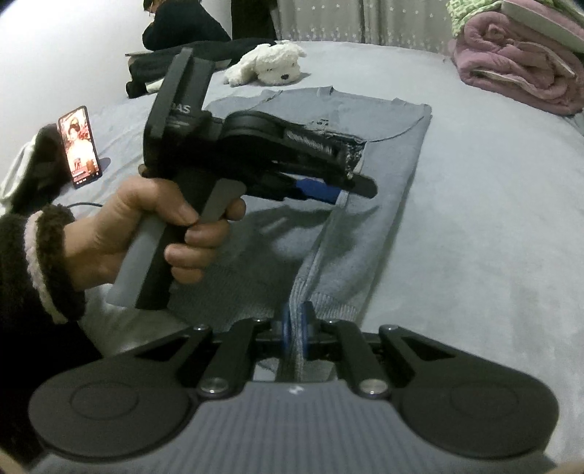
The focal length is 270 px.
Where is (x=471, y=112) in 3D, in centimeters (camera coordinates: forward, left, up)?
(43.6, -37.8, 27.3)

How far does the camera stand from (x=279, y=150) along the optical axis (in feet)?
0.486

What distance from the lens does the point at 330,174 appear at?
0.567 ft

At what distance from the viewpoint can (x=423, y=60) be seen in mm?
847

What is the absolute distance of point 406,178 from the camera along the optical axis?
0.279m

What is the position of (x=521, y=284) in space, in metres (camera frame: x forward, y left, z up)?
(0.174, -0.201, -0.039)

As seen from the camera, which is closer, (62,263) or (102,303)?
(62,263)

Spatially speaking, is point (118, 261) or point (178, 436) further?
point (118, 261)

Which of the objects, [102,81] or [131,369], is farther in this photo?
[102,81]

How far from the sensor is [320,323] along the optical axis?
0.317ft

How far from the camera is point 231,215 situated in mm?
190

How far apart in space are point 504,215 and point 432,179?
9.7 cm

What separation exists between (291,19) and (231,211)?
101.73 inches

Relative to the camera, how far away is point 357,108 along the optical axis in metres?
0.444

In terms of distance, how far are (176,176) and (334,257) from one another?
0.128m

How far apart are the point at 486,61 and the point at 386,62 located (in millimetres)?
370

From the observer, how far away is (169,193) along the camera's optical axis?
147mm
